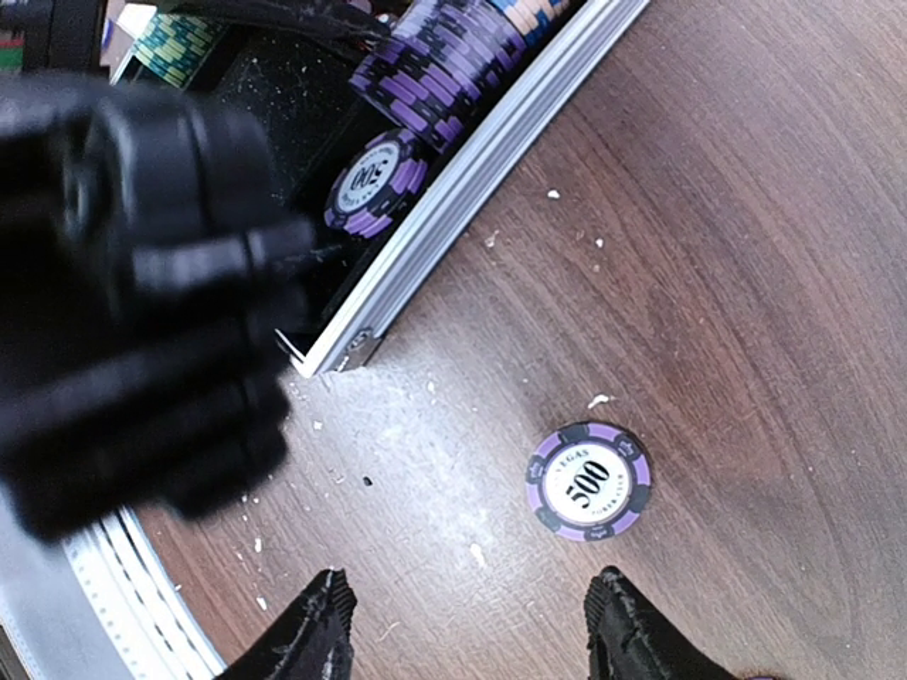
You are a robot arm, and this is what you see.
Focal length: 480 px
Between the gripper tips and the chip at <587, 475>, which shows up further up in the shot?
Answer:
The chip at <587, 475> is further up in the shot.
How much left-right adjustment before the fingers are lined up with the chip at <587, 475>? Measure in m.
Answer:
Should be 0.038 m right.
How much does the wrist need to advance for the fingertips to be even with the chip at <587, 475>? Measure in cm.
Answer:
I'd say 5.1 cm.
